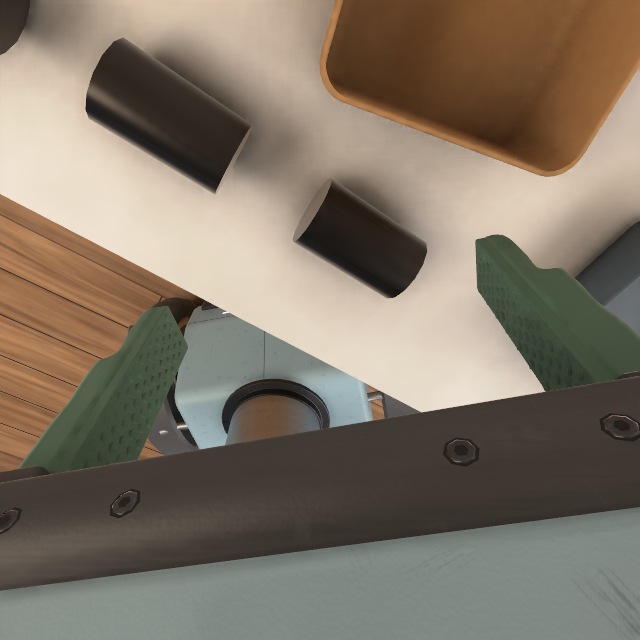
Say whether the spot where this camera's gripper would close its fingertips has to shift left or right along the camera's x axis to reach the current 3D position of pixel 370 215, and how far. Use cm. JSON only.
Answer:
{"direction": "right", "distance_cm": 2.1}

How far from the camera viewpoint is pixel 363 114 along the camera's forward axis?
0.587 ft

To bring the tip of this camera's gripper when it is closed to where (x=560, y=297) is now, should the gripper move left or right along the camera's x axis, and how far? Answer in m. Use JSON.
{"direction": "right", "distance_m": 0.058}

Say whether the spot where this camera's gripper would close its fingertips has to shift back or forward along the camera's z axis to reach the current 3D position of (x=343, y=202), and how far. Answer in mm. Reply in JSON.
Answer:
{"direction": "forward", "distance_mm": 19}

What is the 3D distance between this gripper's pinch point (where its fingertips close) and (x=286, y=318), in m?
0.085

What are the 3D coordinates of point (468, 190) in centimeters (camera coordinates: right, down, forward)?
(7.0, -6.1, 19.6)

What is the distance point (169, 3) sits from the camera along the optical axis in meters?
0.158

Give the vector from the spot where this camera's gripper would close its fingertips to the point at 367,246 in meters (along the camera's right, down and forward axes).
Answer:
(0.020, -0.023, 0.023)

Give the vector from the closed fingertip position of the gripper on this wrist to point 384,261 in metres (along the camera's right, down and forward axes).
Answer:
(0.027, -0.017, 0.027)

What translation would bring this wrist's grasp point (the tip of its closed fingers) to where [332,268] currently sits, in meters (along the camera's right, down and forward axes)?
(0.006, -0.018, 0.066)

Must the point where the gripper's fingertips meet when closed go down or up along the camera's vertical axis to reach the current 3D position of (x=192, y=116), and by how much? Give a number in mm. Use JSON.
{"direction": "up", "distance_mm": 65}

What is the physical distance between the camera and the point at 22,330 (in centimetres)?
110.8

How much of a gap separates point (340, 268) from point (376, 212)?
0.029 metres

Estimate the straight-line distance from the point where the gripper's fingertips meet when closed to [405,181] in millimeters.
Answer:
80

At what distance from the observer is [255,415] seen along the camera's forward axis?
675mm

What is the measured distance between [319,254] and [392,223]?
0.114 ft

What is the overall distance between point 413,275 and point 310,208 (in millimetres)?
55

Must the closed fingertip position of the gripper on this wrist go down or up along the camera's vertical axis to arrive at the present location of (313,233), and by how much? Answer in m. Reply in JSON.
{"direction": "up", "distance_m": 0.027}

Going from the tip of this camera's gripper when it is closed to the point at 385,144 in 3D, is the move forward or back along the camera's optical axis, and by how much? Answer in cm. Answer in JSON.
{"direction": "forward", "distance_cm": 3.3}

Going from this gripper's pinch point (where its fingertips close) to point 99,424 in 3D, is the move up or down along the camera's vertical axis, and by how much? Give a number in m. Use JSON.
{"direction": "down", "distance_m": 0.035}
